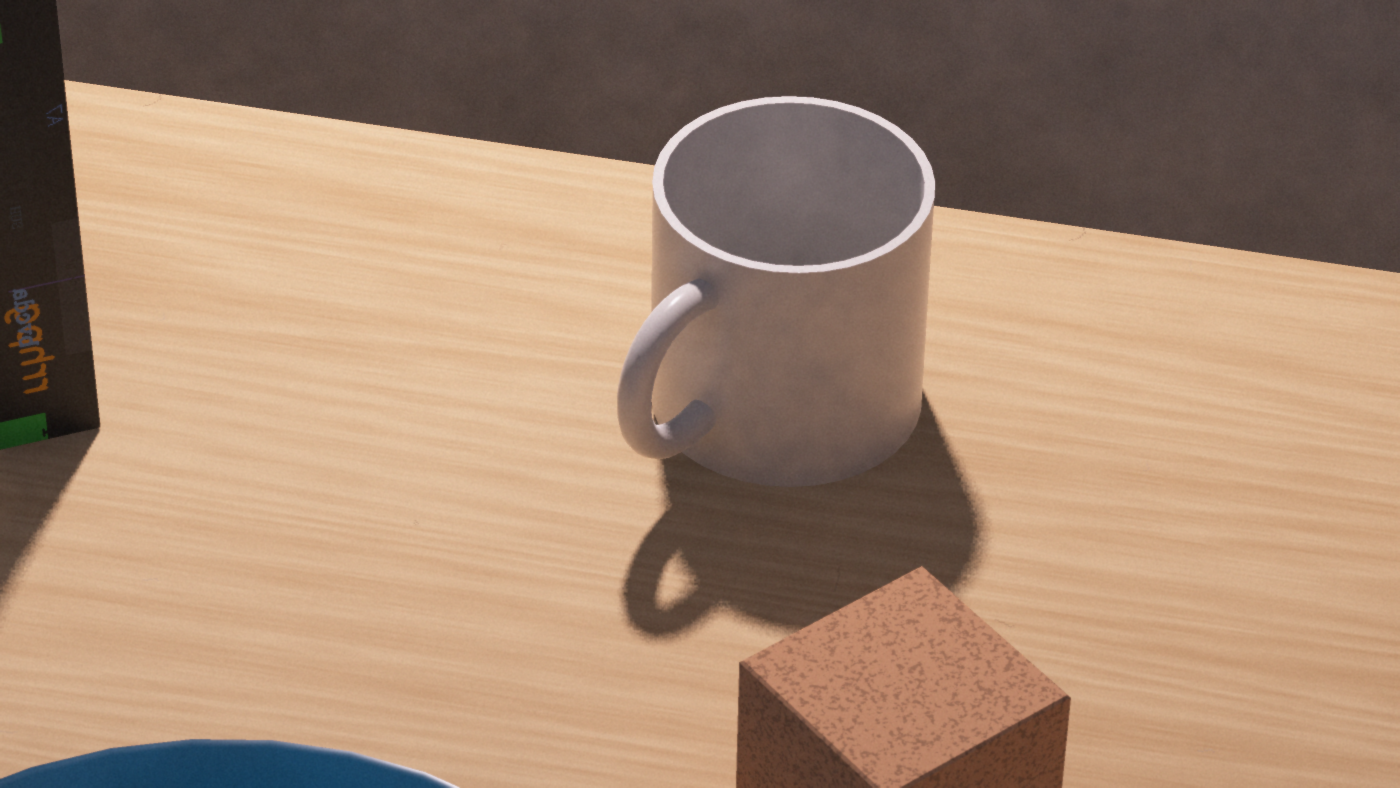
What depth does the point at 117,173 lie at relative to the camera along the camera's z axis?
1393 millimetres

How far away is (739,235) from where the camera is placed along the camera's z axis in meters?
1.32

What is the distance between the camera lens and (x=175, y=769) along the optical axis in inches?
45.91

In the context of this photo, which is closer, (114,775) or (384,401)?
(114,775)

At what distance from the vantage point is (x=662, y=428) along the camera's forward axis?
1.26 metres

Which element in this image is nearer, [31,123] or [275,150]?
[31,123]

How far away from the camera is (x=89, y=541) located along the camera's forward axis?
126.3 centimetres

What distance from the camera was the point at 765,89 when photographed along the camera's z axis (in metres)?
1.73

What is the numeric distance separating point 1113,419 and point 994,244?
8.9cm

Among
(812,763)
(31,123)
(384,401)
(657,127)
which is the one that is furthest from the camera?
(657,127)

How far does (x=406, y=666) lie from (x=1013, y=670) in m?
0.19

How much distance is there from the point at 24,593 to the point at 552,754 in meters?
0.17

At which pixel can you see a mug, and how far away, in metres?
(783,332), 1.246 metres

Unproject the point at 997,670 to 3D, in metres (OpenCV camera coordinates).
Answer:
(0.077, 0.072, 1.123)

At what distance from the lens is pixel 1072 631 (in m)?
1.24

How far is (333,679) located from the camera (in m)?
1.22

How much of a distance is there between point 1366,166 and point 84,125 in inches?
21.14

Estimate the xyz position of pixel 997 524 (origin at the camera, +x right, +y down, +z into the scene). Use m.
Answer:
(0.087, 0.038, 1.274)
